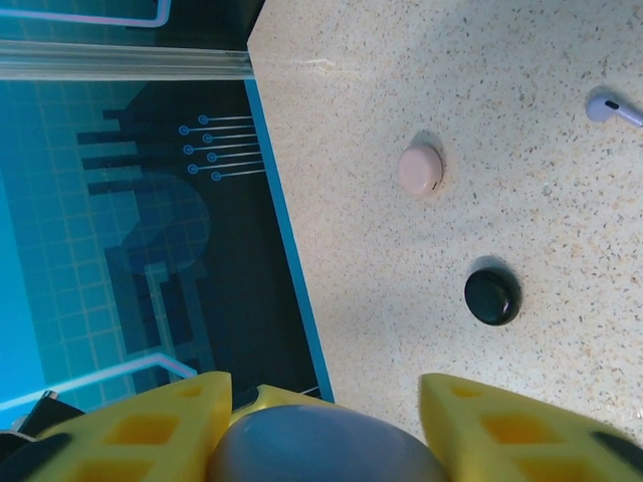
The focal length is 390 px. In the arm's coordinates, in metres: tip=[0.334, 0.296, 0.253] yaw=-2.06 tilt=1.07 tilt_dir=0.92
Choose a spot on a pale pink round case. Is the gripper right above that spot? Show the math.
Pale pink round case: at (420, 169)
Spot straight below the gripper: (328, 391)
Offset right in the picture ~ -0.212 m (as if seen from straight overhead; perspective puts the point's pixel right of the landing spot)
Offset up in the picture ~ 0.016 m
Picture right, in the arm's axes = (cos(yaw), sin(yaw)) = (cos(-2.06), sin(-2.06)) = (-0.470, -0.883)
Picture up, in the arm's axes = (-sin(yaw), cos(yaw)) = (0.883, -0.470)
Move = offset right * picture right + offset up * picture up = -0.212 * (-0.470, -0.883) + 0.016 * (0.883, -0.470) = (0.114, 0.180) m
Target = tip + move = (0.334, 0.296) + (0.114, 0.180) = (0.448, 0.476) m
Distance to move = sqrt(0.114**2 + 0.180**2) = 0.213 m
Lined up (within 0.02 m)? 0.213 >= 0.02, so no
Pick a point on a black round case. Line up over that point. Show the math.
Black round case: at (492, 296)
Spot straight below the gripper: (328, 391)
Offset right in the picture ~ -0.121 m (as if seen from straight overhead; perspective puts the point's pixel right of the landing spot)
Offset up in the picture ~ -0.078 m (as if seen from straight overhead; perspective puts the point's pixel above the landing spot)
Picture right, in the arm's axes = (cos(yaw), sin(yaw)) = (cos(-2.06), sin(-2.06)) = (-0.470, -0.883)
Picture up, in the arm's axes = (-sin(yaw), cos(yaw)) = (0.883, -0.470)
Move = offset right * picture right + offset up * picture up = -0.121 * (-0.470, -0.883) + (-0.078) * (0.883, -0.470) = (-0.012, 0.144) m
Target = tip + move = (0.334, 0.296) + (-0.012, 0.144) = (0.322, 0.440) m
Distance to move = sqrt((-0.012)**2 + 0.144**2) = 0.144 m
Lined up to begin with (within 0.02 m)? 0.144 >= 0.02, so no
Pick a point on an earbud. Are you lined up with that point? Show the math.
Earbud: at (611, 107)
Spot straight below the gripper: (328, 391)
Offset right in the picture ~ -0.063 m (as if seen from straight overhead; perspective puts the point's pixel right of the landing spot)
Offset up in the picture ~ 0.066 m
Picture right, in the arm's axes = (cos(yaw), sin(yaw)) = (cos(-2.06), sin(-2.06)) = (-0.470, -0.883)
Picture up, in the arm's axes = (-sin(yaw), cos(yaw)) = (0.883, -0.470)
Move = offset right * picture right + offset up * picture up = -0.063 * (-0.470, -0.883) + 0.066 * (0.883, -0.470) = (0.088, 0.025) m
Target = tip + move = (0.334, 0.296) + (0.088, 0.025) = (0.422, 0.321) m
Distance to move = sqrt(0.088**2 + 0.025**2) = 0.091 m
Lined up (within 0.02 m)? 0.091 >= 0.02, so no
